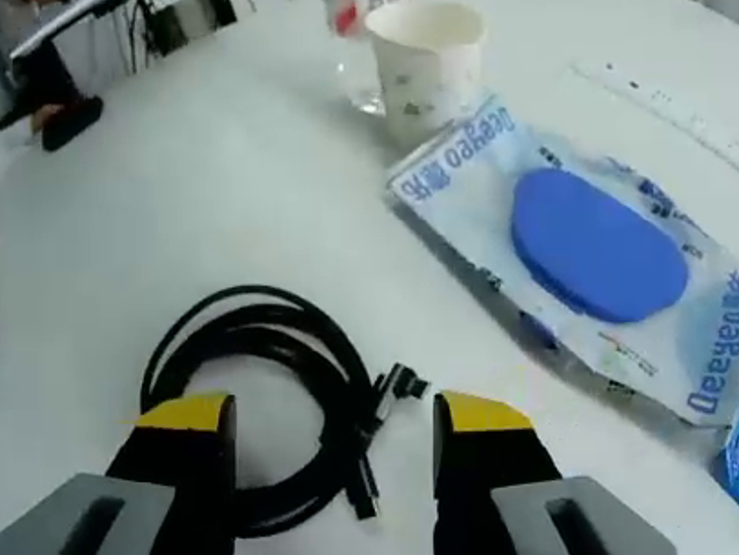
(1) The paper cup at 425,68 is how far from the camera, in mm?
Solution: 172 millimetres
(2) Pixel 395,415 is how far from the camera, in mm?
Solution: 151 millimetres
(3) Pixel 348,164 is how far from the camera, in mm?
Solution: 238 millimetres
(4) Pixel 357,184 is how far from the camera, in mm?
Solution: 227 millimetres
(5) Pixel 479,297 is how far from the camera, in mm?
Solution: 176 millimetres
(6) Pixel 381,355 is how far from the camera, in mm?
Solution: 167 millimetres
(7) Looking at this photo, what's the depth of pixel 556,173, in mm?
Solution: 195 millimetres
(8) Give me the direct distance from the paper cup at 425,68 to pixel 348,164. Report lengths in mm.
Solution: 85 millimetres
